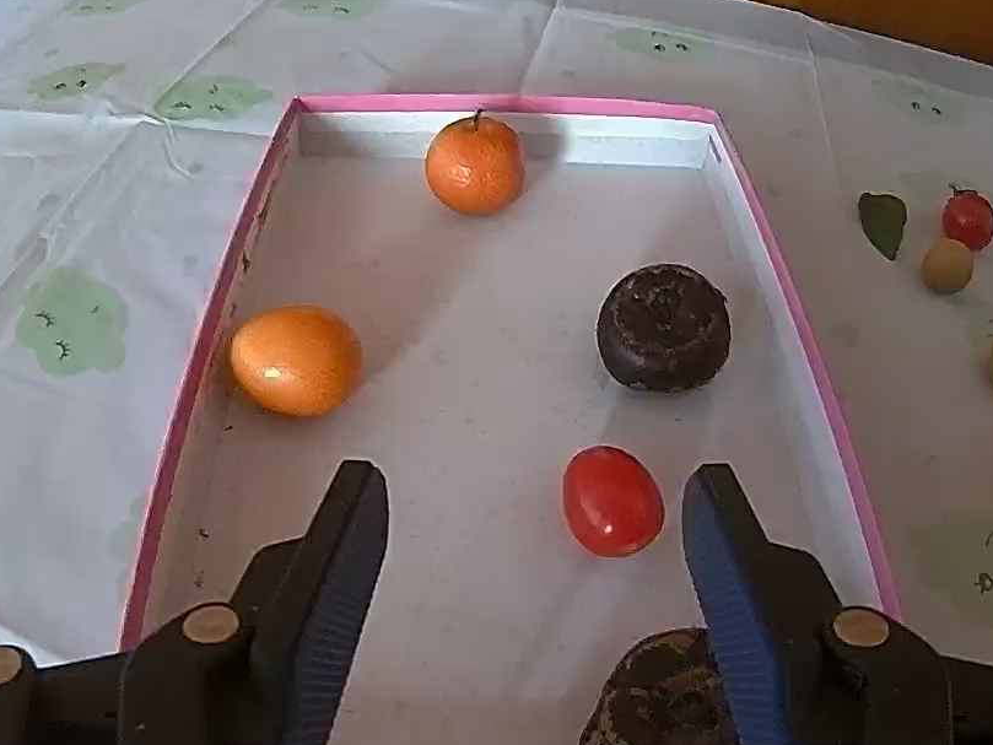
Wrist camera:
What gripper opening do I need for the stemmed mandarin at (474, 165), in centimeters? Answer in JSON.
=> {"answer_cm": 3.9}
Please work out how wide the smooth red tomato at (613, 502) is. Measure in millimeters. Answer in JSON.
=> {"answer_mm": 27}
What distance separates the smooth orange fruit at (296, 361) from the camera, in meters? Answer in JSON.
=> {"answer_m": 0.209}
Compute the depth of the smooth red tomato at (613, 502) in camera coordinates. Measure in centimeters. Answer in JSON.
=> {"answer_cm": 19.2}
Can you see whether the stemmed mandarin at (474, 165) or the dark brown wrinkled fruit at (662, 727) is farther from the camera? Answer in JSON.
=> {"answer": "stemmed mandarin"}
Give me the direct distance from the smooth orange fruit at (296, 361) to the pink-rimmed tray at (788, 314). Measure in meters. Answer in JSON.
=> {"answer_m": 0.158}
